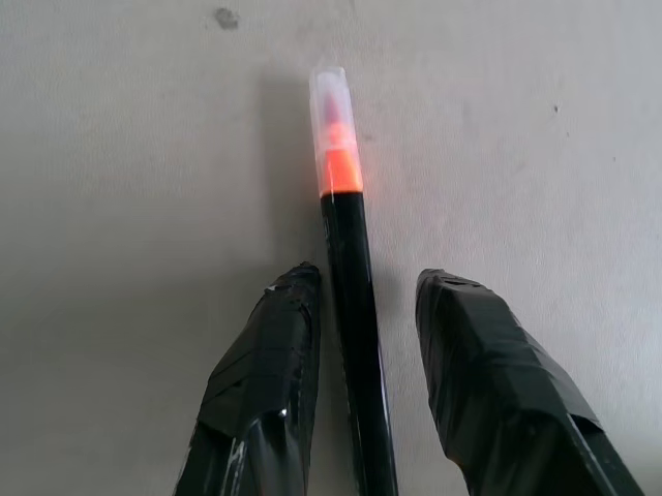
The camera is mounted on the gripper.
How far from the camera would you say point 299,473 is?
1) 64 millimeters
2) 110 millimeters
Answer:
1
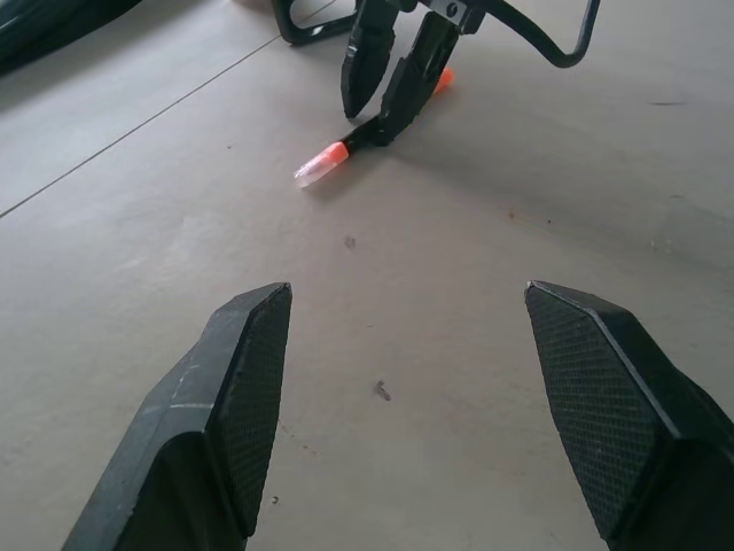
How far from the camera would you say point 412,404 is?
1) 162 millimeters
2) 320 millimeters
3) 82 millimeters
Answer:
1
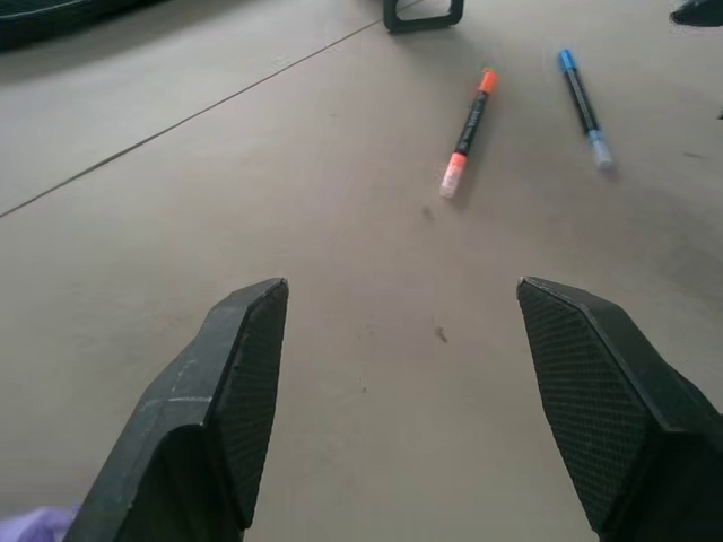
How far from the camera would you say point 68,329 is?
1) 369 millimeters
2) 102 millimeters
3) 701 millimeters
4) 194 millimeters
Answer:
4
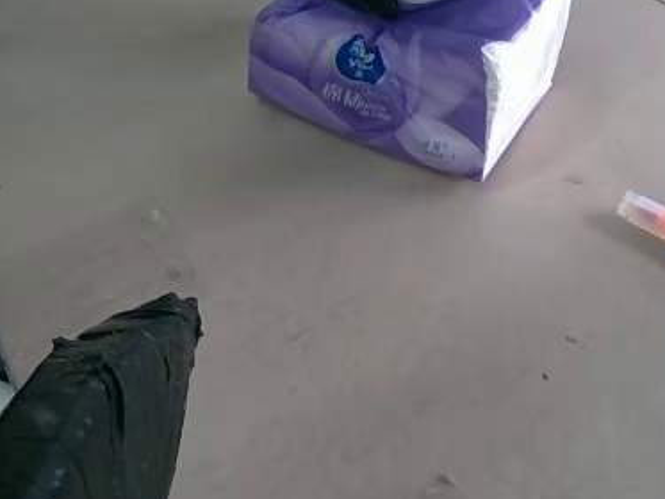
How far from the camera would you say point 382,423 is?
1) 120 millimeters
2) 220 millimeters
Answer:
2
